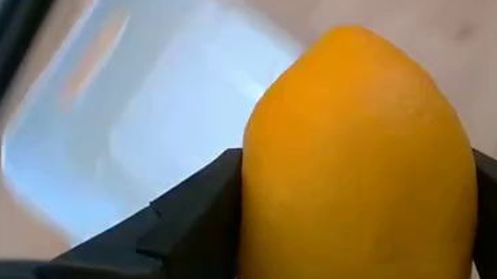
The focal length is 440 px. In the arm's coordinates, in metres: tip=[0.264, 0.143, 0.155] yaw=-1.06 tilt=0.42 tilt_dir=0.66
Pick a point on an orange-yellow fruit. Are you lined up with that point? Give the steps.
Orange-yellow fruit: at (357, 190)
Spot straight below the gripper: (352, 178)
Offset right in the image ≈ 0.000 m
Offset up in the image ≈ 0.001 m
Image right, in the arm's axes = (cos(yaw), sin(yaw)) = (cos(-1.06), sin(-1.06)) = (0.489, -0.872)
Image up, in the arm's axes = (-sin(yaw), cos(yaw)) = (0.872, 0.489)
Move = offset right × image right + offset up × image up = 0.000 × (0.489, -0.872) + 0.001 × (0.872, 0.489) = (0.001, 0.000) m
Goal = tip + move = (0.264, 0.143) + (0.001, 0.000) = (0.265, 0.143) m
Distance to move = √(0.001² + 0.000²) = 0.001 m
Lined up (within 0.02 m)? 0.001 < 0.02, so yes
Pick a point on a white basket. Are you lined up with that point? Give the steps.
White basket: at (134, 111)
Spot straight below the gripper: (352, 178)
Offset right in the image ≈ -0.134 m
Offset up in the image ≈ 0.023 m
Image right, in the arm's axes = (cos(yaw), sin(yaw)) = (cos(-1.06), sin(-1.06)) = (0.489, -0.872)
Image up, in the arm's axes = (-sin(yaw), cos(yaw)) = (0.872, 0.489)
Move = offset right × image right + offset up × image up = -0.134 × (0.489, -0.872) + 0.023 × (0.872, 0.489) = (-0.045, 0.128) m
Goal = tip + move = (0.264, 0.143) + (-0.045, 0.128) = (0.219, 0.271) m
Distance to move = √((-0.045)² + 0.128²) = 0.136 m
Lined up (within 0.02 m)? 0.136 ≥ 0.02, so no
